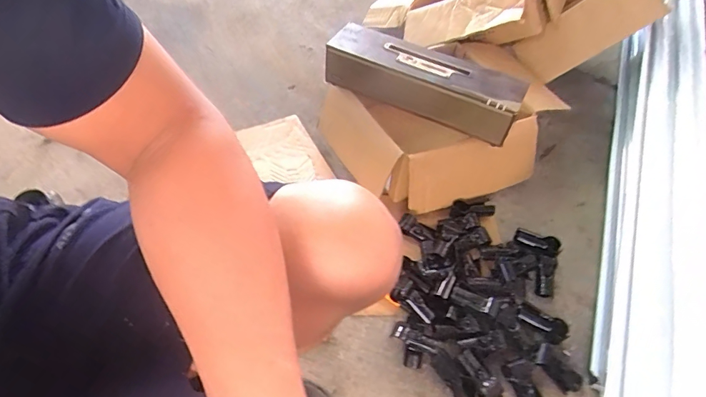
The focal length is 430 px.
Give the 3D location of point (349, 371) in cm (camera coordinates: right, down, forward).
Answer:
(-0.5, 26.7, 66.2)

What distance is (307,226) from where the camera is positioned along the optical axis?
1.077 feet

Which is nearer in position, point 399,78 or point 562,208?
point 399,78

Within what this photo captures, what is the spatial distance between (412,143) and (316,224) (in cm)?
59.2

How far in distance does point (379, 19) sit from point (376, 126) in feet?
2.300

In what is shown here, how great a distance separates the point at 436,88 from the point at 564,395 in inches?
21.78

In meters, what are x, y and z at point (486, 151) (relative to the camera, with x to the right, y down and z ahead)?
(0.255, -0.091, 0.822)

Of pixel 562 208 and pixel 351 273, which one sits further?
pixel 562 208

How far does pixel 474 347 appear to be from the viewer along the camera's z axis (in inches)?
27.11

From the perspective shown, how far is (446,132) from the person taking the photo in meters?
0.838

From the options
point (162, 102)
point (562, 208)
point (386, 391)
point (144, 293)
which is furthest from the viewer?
point (562, 208)

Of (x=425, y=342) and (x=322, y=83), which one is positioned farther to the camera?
(x=322, y=83)

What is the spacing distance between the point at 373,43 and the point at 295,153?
28.5 cm

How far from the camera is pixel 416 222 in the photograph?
81.6 centimetres

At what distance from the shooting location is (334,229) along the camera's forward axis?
0.328 m

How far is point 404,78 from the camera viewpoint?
2.642 ft

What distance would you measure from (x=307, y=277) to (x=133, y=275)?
136mm

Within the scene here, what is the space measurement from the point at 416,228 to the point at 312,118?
0.380 metres

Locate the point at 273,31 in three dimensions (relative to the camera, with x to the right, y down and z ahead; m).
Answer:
(-0.249, -0.524, 1.343)

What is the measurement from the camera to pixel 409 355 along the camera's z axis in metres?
0.680

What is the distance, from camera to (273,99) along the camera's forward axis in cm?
112.0

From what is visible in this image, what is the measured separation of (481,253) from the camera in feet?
2.608

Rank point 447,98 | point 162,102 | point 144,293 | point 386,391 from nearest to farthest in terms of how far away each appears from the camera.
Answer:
point 162,102 → point 144,293 → point 386,391 → point 447,98
